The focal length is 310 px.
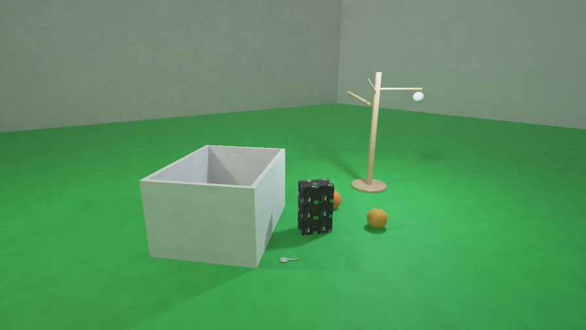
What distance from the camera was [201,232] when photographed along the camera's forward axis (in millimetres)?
793

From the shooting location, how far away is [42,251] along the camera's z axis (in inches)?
34.01

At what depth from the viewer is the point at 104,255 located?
84.8 cm

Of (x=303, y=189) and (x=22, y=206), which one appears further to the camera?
(x=22, y=206)

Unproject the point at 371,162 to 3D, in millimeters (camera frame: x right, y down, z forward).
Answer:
(335, -13, 1322)

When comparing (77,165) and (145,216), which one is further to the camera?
(77,165)

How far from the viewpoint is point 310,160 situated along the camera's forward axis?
1776mm

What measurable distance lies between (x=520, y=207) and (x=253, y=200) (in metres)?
1.052

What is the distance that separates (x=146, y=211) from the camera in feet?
2.632

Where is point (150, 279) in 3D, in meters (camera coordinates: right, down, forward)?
(-0.347, 0.278, 0.749)

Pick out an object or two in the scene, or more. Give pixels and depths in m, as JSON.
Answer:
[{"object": "box", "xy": [315, 206], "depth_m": 0.938}]

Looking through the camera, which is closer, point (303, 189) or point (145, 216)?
point (145, 216)

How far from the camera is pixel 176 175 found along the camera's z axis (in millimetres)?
930

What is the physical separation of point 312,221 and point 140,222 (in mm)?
571

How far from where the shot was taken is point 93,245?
89.5cm

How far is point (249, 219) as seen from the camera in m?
0.760

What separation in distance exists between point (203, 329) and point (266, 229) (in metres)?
0.325

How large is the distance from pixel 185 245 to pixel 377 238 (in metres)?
0.558
